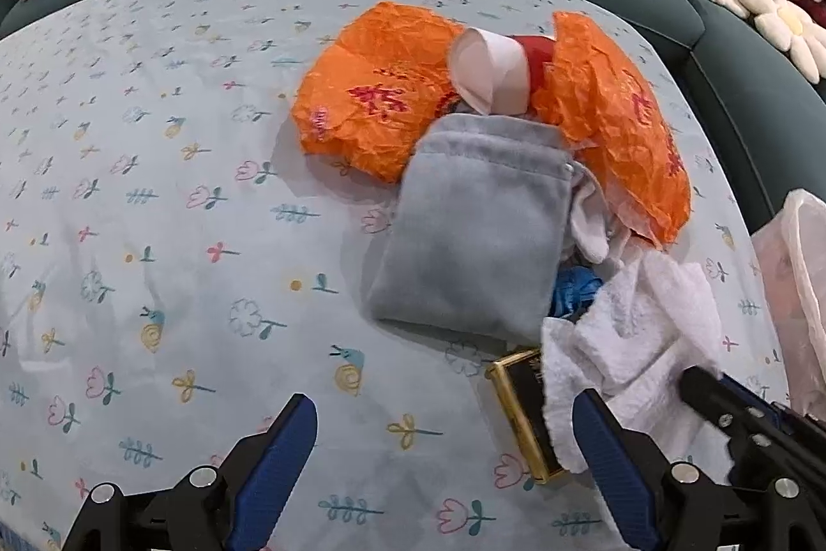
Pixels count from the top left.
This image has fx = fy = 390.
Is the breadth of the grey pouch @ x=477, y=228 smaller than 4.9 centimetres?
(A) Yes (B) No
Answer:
B
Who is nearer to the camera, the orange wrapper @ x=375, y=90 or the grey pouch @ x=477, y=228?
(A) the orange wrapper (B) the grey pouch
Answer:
B
